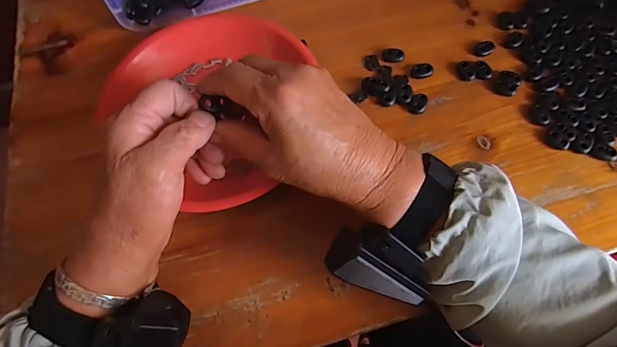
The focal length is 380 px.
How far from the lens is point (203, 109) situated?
269 millimetres

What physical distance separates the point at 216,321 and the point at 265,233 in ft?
0.251

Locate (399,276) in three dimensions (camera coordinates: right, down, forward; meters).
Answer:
(0.060, 0.067, 0.245)

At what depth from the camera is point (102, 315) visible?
0.238 meters

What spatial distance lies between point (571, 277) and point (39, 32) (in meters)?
0.539

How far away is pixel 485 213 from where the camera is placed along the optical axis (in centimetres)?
23.3

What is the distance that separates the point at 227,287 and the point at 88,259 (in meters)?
0.109

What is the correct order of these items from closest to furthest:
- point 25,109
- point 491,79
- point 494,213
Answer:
1. point 494,213
2. point 491,79
3. point 25,109

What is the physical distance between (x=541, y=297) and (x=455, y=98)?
195mm

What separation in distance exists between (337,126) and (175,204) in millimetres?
111

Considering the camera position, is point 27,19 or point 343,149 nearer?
point 343,149

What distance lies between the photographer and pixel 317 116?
22.7 cm

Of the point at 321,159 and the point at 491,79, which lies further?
the point at 491,79

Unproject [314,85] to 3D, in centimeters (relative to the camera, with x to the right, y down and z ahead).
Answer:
(0.4, -5.4, 23.1)

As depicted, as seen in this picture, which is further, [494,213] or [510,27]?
[510,27]

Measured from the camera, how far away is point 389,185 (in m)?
0.239

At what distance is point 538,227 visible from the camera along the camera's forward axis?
24.5cm

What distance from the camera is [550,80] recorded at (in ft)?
1.133

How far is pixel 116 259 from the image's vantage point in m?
0.237

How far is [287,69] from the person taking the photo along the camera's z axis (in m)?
0.233

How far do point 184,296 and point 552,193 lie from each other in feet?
1.042

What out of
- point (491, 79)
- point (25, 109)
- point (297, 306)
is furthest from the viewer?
point (25, 109)

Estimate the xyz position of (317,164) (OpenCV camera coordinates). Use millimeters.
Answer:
(7, -6, 233)
